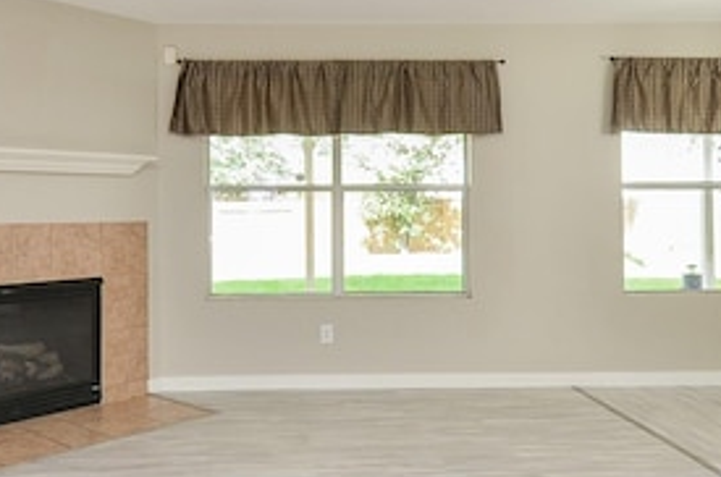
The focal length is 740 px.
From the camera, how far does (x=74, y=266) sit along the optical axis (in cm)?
437

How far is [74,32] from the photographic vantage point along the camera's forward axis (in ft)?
14.3

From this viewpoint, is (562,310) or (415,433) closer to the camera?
(415,433)

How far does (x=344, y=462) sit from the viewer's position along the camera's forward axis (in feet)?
11.7

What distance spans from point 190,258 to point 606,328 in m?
2.87

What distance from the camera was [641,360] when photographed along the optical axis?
17.1 ft

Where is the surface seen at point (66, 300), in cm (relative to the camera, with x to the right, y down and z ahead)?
(-181, 38, 437)

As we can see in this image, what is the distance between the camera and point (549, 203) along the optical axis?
5129mm

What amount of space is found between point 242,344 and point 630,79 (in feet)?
10.4

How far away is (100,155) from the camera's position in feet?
14.2

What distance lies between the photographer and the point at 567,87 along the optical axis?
514cm

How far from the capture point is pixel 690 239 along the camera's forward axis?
5.32 meters

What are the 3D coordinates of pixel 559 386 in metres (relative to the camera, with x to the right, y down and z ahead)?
(1.32, 0.99, 5.12)

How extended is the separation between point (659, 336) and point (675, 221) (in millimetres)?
807

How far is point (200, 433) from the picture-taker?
156 inches

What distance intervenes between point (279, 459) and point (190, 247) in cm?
183

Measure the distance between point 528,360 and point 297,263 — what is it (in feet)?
5.58

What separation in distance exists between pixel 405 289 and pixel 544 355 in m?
1.04

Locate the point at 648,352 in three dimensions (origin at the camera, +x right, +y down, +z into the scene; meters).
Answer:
(1.93, 0.77, 5.20)

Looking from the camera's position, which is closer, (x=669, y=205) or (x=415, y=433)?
(x=415, y=433)

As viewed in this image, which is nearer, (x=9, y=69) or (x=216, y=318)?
(x=9, y=69)
